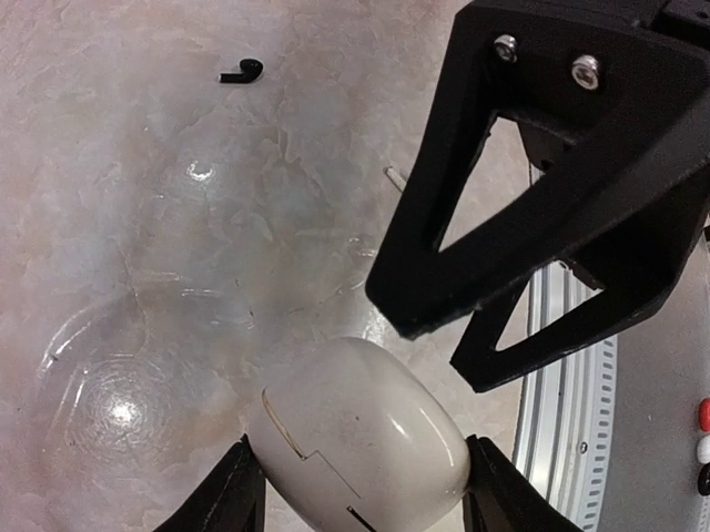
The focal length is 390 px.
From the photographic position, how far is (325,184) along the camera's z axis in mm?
249

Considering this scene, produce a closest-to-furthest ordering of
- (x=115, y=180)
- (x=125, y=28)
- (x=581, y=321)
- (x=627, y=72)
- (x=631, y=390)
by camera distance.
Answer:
(x=627, y=72) → (x=581, y=321) → (x=115, y=180) → (x=125, y=28) → (x=631, y=390)

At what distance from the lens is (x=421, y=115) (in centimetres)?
30.2

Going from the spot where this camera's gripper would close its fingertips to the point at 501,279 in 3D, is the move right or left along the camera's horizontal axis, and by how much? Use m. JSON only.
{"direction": "right", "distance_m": 0.023}

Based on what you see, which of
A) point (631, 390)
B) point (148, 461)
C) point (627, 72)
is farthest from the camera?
point (631, 390)

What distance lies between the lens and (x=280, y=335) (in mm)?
211

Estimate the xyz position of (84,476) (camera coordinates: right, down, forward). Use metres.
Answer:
(-0.140, 0.108, 0.148)

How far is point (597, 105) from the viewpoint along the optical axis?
0.191ft

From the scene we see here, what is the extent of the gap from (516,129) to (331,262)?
24.9 cm

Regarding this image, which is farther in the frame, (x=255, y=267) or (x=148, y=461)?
(x=255, y=267)

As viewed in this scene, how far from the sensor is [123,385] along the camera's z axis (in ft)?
0.562

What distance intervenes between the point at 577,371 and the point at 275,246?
0.865 ft

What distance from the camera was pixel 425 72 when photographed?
12.71 inches

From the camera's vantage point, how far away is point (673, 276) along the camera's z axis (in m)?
0.097

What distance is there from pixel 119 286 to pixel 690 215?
0.242m

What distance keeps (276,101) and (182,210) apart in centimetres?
10.4

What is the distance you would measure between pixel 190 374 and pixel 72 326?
0.231 ft

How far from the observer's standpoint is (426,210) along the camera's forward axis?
0.230 ft

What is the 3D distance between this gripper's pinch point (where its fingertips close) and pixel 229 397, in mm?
120

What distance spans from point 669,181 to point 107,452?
0.237 meters

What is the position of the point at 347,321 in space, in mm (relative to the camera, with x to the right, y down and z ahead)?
(-5, 32, 229)

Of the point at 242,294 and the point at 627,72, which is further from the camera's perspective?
the point at 242,294

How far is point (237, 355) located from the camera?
0.654ft

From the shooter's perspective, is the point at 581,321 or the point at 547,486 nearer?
the point at 581,321

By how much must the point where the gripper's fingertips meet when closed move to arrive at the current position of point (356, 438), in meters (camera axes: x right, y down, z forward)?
(-0.001, -0.014, -0.016)

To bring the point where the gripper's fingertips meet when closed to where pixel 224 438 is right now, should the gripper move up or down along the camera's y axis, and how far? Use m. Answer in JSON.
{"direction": "down", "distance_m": 0.039}

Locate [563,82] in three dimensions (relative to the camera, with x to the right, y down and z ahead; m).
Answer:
(0.039, -0.035, 0.061)
